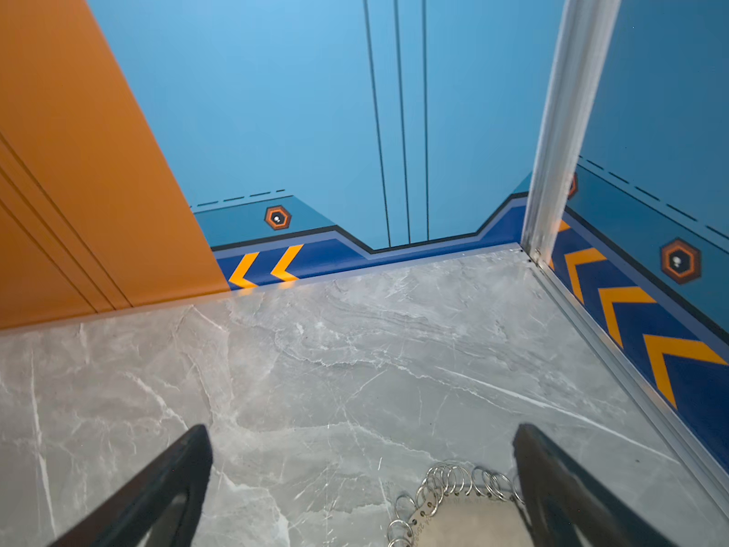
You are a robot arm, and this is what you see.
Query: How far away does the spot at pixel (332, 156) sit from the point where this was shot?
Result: Around 47.4 cm
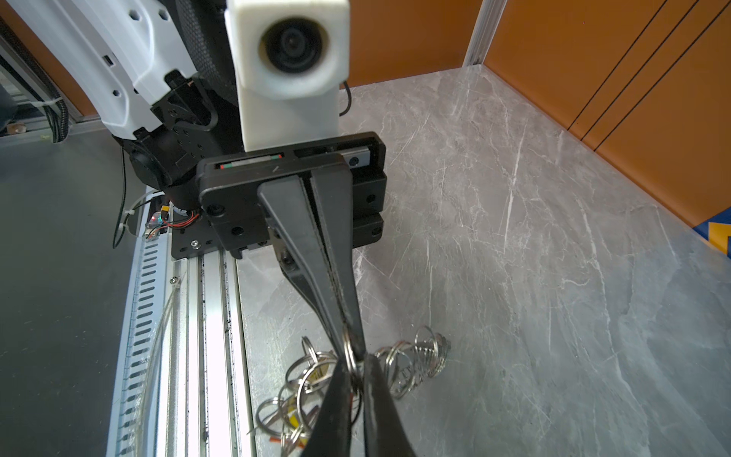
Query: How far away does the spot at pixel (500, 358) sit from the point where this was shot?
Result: Around 30.7 cm
